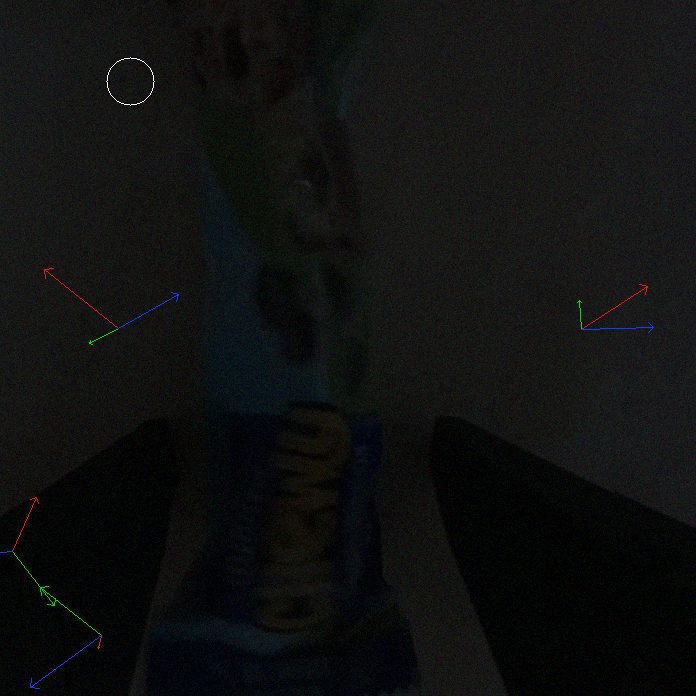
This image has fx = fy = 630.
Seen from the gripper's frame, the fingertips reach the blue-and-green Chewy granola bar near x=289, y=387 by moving 0.01 meters to the left, 0.02 meters up and 0.02 meters back.
